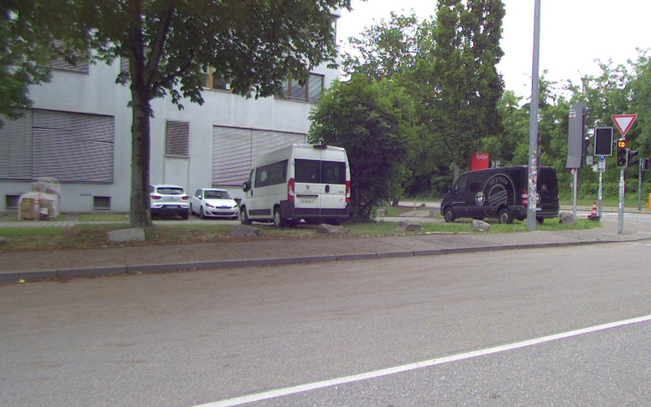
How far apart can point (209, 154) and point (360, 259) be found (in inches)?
814

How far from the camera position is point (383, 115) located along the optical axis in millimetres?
17379

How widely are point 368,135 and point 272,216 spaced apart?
4.66 metres

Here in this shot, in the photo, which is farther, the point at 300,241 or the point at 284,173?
the point at 284,173

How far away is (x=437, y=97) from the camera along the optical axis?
27.6 metres

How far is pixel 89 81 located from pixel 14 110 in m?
4.64

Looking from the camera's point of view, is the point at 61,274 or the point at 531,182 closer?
the point at 61,274

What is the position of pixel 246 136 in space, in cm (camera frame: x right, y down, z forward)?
(-469, -388, 3012)

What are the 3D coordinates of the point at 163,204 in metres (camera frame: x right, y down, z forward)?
(-7.29, 0.03, 23.33)

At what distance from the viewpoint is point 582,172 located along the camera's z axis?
48302 millimetres

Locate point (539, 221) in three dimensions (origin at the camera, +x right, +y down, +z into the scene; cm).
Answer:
(803, 66, 1748)

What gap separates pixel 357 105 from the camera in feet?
55.5

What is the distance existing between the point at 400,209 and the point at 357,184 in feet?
40.1

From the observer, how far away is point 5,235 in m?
11.3

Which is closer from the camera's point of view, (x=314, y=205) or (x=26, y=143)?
(x=314, y=205)

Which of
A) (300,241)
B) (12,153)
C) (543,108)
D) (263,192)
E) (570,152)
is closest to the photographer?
(300,241)

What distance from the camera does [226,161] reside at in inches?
1166

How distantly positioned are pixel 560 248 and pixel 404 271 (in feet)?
18.2

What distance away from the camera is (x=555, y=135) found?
165 ft

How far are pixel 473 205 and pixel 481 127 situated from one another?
871 centimetres

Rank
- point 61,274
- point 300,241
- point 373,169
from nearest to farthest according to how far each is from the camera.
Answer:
point 61,274 < point 300,241 < point 373,169

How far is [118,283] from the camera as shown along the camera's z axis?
7860 mm

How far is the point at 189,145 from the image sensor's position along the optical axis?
28.7 meters
